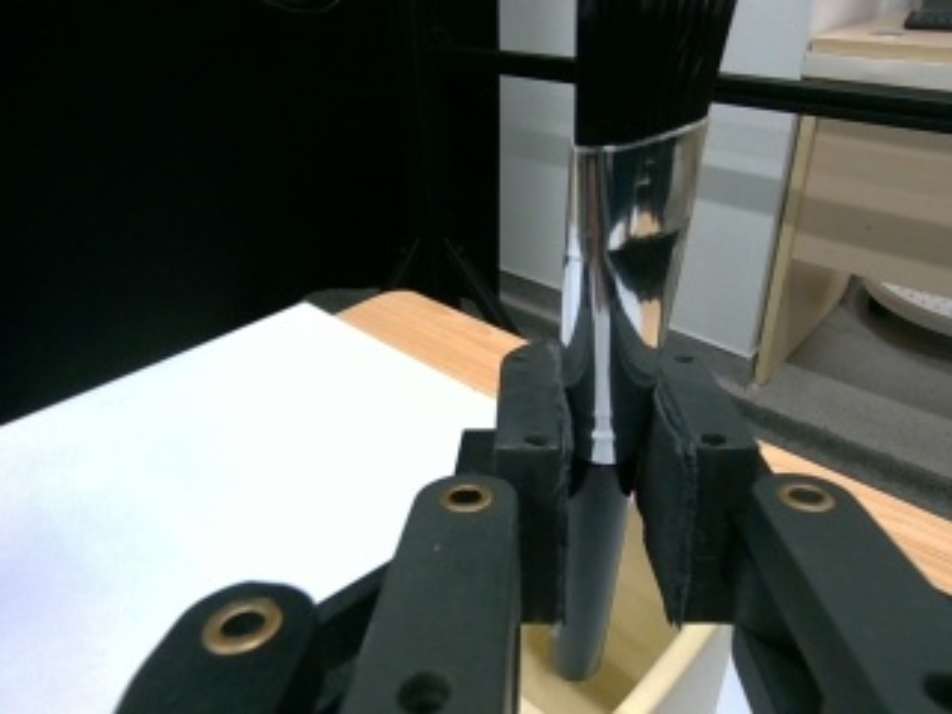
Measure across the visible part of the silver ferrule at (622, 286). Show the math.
True size: about 1.3 cm
Edges: (564, 277), (672, 295)
Size in the image = sqrt((672 - 564)^2 + (295 - 277)^2) = 109 px
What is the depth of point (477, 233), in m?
1.47
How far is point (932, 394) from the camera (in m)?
1.48
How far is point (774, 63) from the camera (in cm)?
115.1
